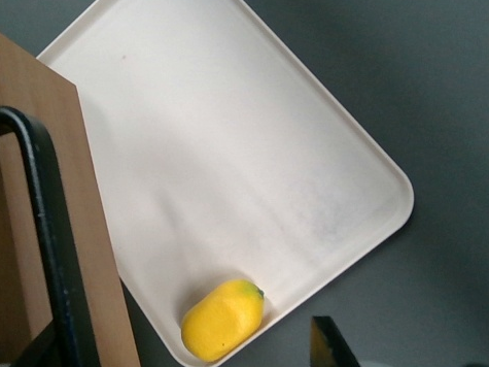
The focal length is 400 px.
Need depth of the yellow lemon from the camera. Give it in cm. The estimated depth of the yellow lemon from the camera is 33.5 centimeters.
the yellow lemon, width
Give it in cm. Measured across, the yellow lemon comes to 4.8 centimeters.
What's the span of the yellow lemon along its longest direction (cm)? The true length of the yellow lemon, not its pixel size, is 8.1 centimeters.
